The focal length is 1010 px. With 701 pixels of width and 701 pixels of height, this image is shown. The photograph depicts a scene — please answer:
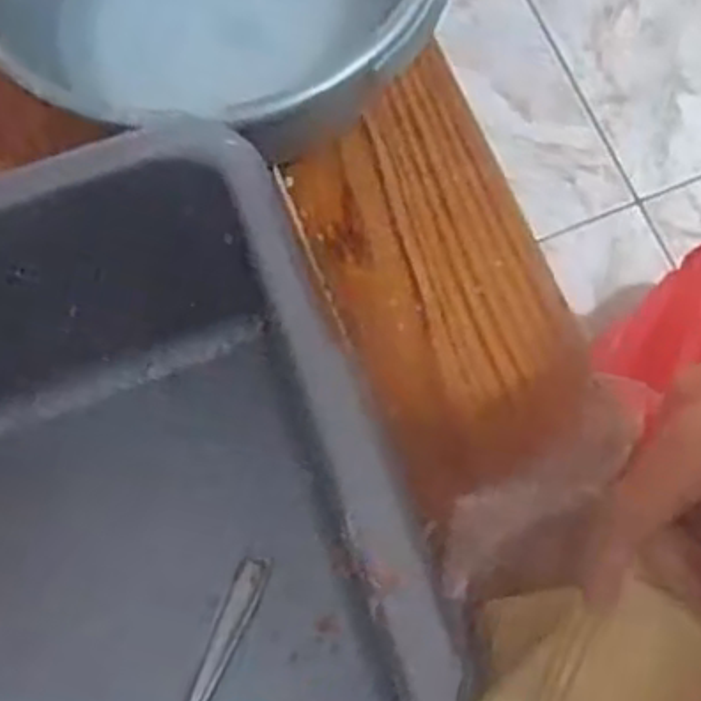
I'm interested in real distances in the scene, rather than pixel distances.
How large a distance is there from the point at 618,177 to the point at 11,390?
0.857 metres

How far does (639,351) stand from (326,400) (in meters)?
0.517

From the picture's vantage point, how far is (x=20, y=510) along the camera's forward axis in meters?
0.445

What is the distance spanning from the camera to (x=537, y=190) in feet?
3.755

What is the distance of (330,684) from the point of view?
40.2 cm

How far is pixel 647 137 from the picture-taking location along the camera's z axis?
45.58 inches

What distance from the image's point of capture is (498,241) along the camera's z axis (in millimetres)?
462

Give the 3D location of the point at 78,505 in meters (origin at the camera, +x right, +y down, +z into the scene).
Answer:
(-0.110, 0.065, 0.442)

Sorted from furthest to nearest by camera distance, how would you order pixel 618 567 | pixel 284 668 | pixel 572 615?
pixel 284 668
pixel 572 615
pixel 618 567

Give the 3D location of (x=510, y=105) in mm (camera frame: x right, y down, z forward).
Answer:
(192, -291, 1194)

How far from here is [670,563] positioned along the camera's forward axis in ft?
1.053

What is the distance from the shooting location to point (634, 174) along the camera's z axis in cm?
114.6

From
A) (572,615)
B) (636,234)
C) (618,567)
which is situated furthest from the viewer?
(636,234)

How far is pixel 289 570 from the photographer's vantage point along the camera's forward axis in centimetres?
41.5

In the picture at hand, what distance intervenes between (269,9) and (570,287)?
678 mm

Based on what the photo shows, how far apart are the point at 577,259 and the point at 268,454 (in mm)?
761

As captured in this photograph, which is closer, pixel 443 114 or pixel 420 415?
pixel 420 415

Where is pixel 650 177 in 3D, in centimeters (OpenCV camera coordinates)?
(34.8, -20.0, 114.1)

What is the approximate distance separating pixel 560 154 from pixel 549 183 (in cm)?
4.3

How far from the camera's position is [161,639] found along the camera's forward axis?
0.421 m

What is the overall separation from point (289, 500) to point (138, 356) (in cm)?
9.1

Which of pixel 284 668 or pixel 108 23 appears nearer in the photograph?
pixel 284 668
